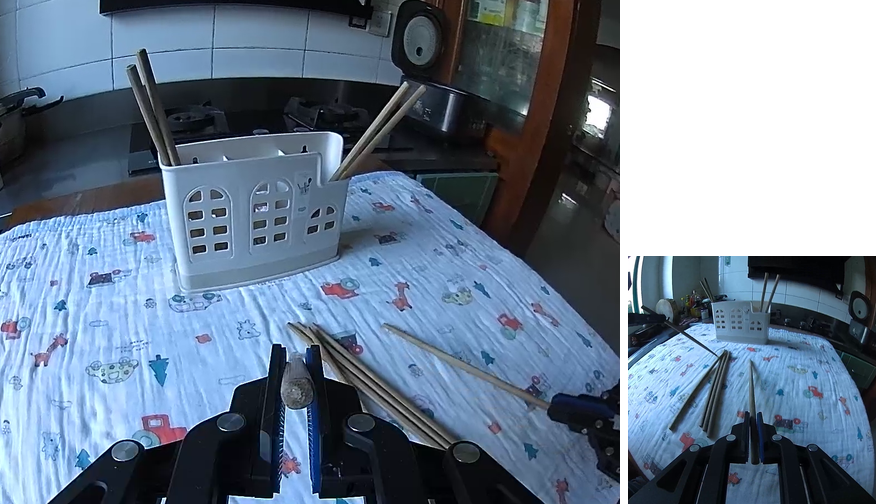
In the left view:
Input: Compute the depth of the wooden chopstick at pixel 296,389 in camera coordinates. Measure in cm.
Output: Approximately 9.2 cm
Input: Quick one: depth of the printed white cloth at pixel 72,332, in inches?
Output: Approximately 11.0 in
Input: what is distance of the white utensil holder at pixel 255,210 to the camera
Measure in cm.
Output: Approximately 32.3 cm
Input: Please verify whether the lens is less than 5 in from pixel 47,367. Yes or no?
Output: No
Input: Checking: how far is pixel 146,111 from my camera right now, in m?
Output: Approximately 0.220 m
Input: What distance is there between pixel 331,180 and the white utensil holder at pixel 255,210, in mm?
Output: Approximately 88 mm
